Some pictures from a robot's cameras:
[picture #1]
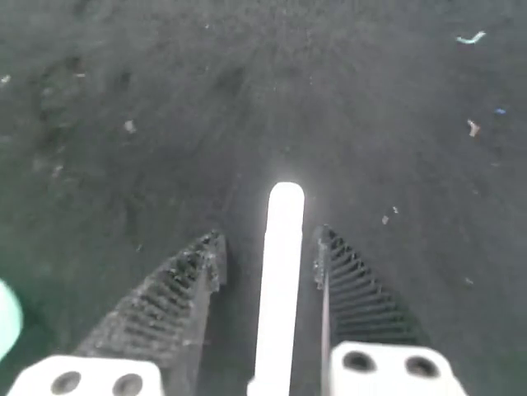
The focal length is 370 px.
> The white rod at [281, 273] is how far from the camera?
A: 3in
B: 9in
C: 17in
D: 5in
D
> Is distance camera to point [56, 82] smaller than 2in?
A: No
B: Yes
A
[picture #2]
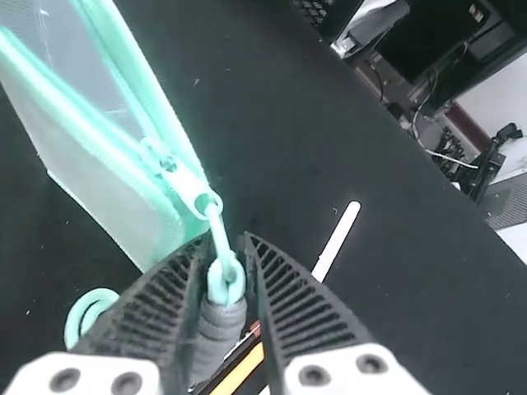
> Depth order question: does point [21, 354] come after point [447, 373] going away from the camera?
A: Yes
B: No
B
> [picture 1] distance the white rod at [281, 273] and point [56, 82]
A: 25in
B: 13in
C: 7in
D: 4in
D
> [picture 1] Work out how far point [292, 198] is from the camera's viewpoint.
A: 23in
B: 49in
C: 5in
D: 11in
C
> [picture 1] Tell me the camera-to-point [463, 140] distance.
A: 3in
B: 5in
B
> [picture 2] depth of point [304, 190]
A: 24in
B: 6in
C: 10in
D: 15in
D
